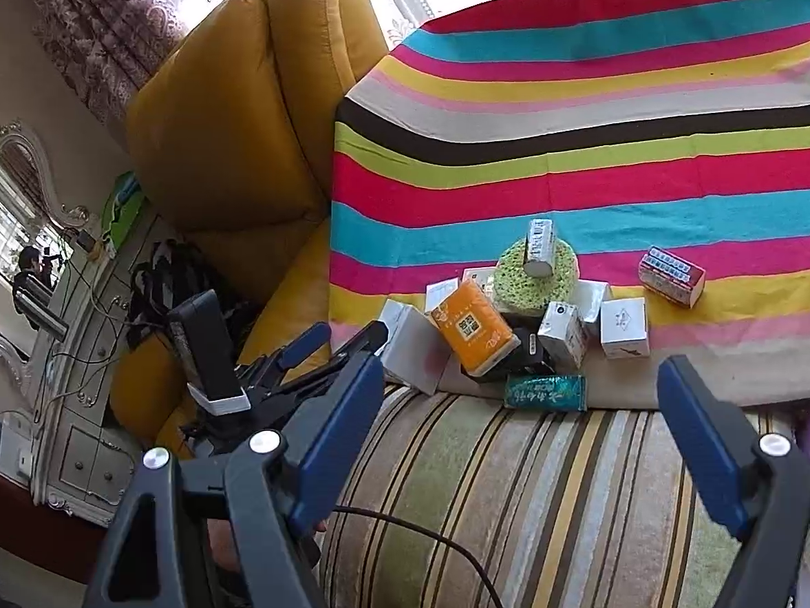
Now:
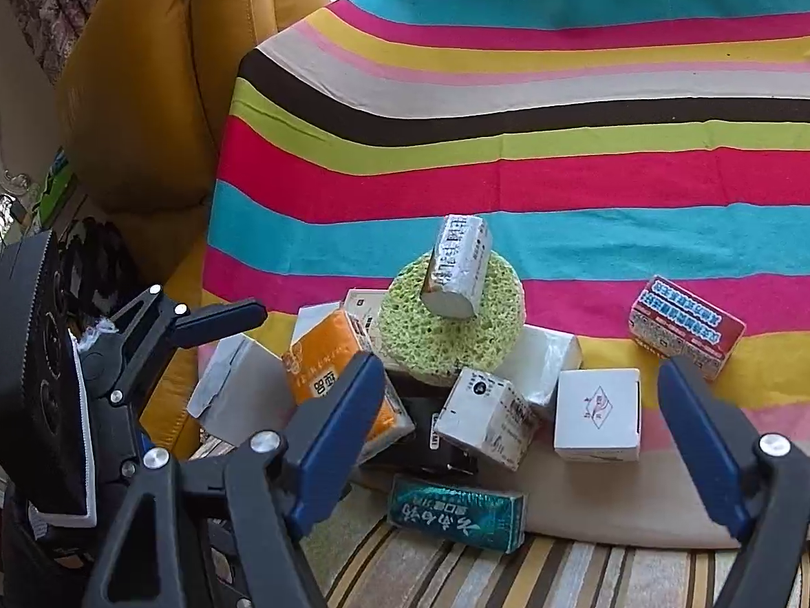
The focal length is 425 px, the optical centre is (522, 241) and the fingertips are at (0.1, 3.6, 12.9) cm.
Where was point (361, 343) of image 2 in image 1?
[486, 297]
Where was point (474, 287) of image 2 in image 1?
[551, 258]
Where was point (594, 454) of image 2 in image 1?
[623, 347]
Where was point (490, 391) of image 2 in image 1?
[566, 311]
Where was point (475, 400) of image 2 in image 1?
[558, 316]
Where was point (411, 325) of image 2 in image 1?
[514, 283]
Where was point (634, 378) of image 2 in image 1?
[642, 302]
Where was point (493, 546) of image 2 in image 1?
[572, 408]
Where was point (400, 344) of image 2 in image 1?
[510, 295]
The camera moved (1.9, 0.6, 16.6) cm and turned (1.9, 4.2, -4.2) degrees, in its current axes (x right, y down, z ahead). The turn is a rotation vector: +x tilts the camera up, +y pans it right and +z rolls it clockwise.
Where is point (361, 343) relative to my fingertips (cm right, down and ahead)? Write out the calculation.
Same point in image 1: (486, 297)
Lens distortion: too large to triangulate
Depth by eye ≈ 20.4 cm
Right of the camera ≈ -8.4 cm
Down from the camera ≈ 5.3 cm
From the fingertips = (right, down, depth) - fingertips = (-8.4, 5.3, 20.4) - (0.1, 3.6, 12.9) = (-8.5, 1.7, 7.5) cm
Between the fingers? no
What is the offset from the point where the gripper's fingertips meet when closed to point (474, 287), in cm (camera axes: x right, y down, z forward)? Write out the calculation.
Same point in image 1: (551, 258)
Lens distortion: small
Without the rotation = (551, 258) rotated by (-1.9, -4.2, 4.2) degrees = (518, 273)
Disparity in x = 518 - 474 = 44 px
Pixels from centre = 518 - 522 = -4 px
Depth = (focal length * move right - pixels from centre * move ahead) / disparity = (425 * 1.9 - (-4) * 16.6) / 44 = (807.5 - (-66.4)) / 44 = 873.9 / 44 = 19.9 cm
Right of the camera = (x - centre x) * depth / focal length = (474 - 522) * 19.9 / 425 = -2.2 cm
Down from the camera = (y - centre y) * depth / focal length = (287 - 241) * 19.9 / 425 = 2.2 cm
From the fingertips = (right, down, depth) - fingertips = (-2.2, 2.2, 19.9) - (0.1, 3.6, 12.9) = (-2.3, -1.4, 7.0) cm
Between the fingers? no
